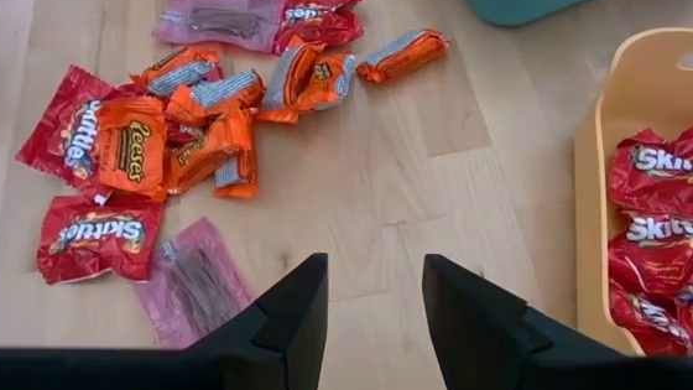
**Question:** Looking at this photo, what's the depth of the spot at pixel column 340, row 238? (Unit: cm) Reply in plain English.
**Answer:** In camera coordinates, the spot at pixel column 340, row 238 has a depth of 27.6 centimetres.

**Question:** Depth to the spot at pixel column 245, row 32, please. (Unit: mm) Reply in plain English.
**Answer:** The spot at pixel column 245, row 32 sits 341 millimetres from the camera.

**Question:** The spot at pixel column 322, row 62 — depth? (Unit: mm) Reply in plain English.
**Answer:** The camera is separated from the spot at pixel column 322, row 62 by 311 millimetres.

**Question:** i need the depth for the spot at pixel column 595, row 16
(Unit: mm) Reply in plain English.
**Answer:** The spot at pixel column 595, row 16 has a depth from the camera of 336 millimetres.

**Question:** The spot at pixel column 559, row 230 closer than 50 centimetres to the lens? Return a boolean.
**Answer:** True

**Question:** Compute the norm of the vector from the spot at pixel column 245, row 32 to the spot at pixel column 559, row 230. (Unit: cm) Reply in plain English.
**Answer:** Going straight from the spot at pixel column 245, row 32 to the spot at pixel column 559, row 230 covers 29.3 centimetres.

